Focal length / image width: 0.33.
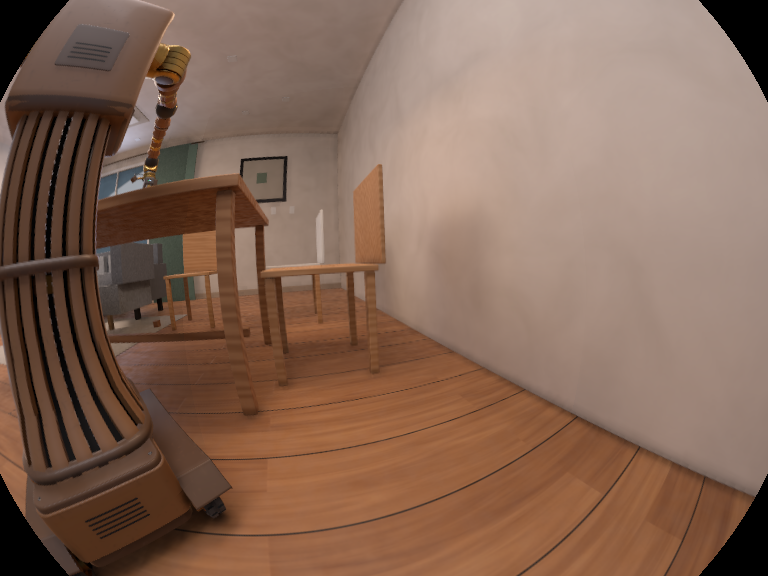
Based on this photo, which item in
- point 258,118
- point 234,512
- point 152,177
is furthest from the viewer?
point 258,118

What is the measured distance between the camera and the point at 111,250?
124.5 cm

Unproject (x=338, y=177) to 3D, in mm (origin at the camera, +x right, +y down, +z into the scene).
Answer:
(-747, -1814, 3912)

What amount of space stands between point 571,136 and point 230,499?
1.249 meters

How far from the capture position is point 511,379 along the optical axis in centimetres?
84.9

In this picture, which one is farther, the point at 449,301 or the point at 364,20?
the point at 364,20

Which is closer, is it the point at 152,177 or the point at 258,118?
the point at 152,177

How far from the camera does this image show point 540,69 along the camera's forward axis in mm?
513

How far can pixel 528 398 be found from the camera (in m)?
0.722

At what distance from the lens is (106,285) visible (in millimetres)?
1301

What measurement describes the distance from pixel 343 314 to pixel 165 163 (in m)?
4.091

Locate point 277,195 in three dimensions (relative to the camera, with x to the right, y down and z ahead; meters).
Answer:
(-1.691, -1.469, 3.665)

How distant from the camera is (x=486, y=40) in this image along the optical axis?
2.183 feet

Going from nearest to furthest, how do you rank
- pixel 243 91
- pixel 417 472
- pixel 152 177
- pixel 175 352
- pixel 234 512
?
pixel 234 512 < pixel 417 472 < pixel 152 177 < pixel 175 352 < pixel 243 91

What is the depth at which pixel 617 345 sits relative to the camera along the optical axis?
457 mm

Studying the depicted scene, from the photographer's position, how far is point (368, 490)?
42.7 cm

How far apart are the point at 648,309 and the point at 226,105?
4.214 meters

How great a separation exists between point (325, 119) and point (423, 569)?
14.626 ft

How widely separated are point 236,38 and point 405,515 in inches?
128.57

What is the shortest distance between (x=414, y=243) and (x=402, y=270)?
0.266 m

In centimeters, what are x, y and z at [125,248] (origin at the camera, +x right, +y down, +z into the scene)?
(-216.5, -33.1, 135.4)

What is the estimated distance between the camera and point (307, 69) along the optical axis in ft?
6.779
